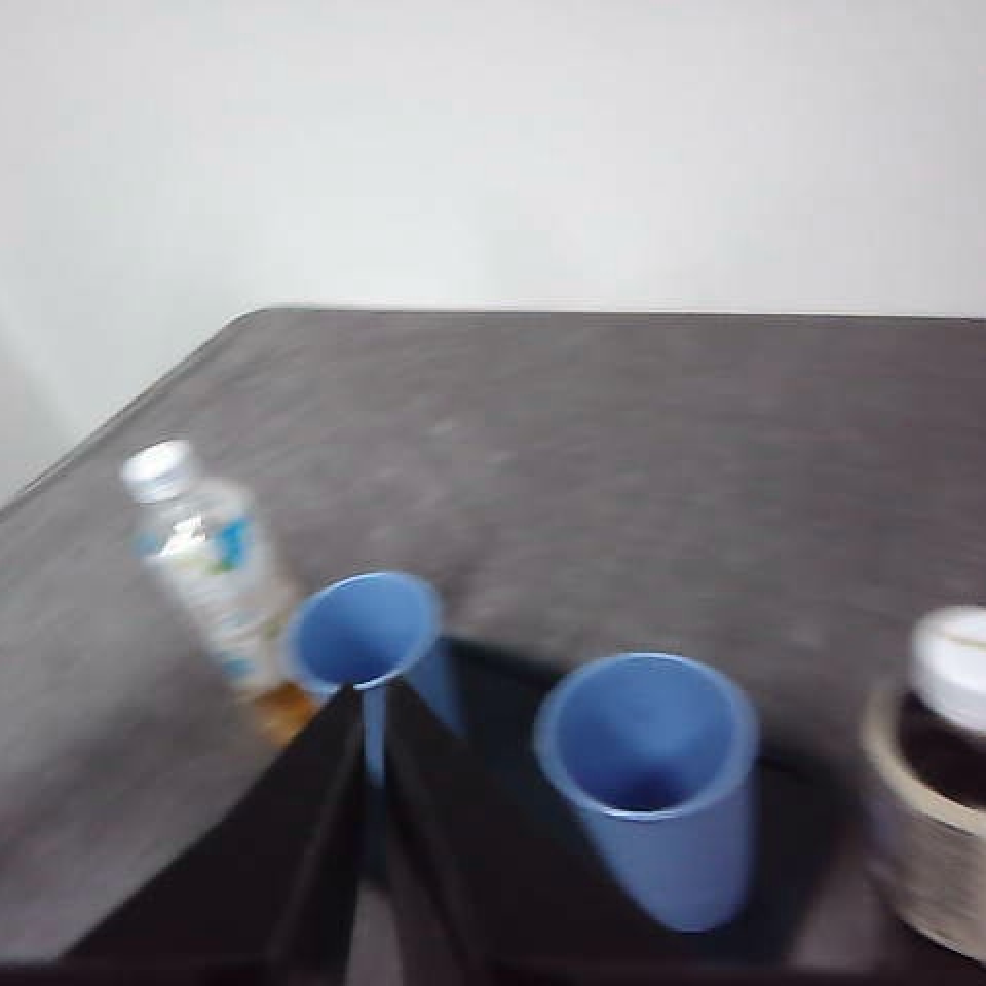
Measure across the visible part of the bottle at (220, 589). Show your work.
Physical size ≈ 5.8 cm
Opposite edges: (187, 614), (274, 552)
Size in pixels = √((274 − 187)² + (614 − 552)²) = 107 px
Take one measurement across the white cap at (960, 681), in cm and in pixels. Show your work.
Physical size ≈ 3.3 cm
Opposite edges: (960, 607), (960, 726)
Size in pixels = 726 − 607 = 119 px
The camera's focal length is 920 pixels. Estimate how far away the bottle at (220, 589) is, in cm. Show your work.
Depth = focal length × physical size / size in pixels = 920 × 5.8 / 107 = 49.9 cm
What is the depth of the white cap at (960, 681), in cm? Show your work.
Depth = focal length × physical size / size in pixels = 920 × 3.3 / 119 = 25.5 cm
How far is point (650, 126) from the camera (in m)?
0.719
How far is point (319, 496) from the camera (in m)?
0.776
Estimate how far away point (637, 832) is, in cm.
35.8
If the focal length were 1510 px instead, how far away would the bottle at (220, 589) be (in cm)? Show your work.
Depth = focal length × physical size / size in pixels = 1510 × 5.8 / 107 = 81.9 cm
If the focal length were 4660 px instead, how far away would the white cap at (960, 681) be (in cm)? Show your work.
Depth = focal length × physical size / size in pixels = 4660 × 3.3 / 119 = 129.2 cm
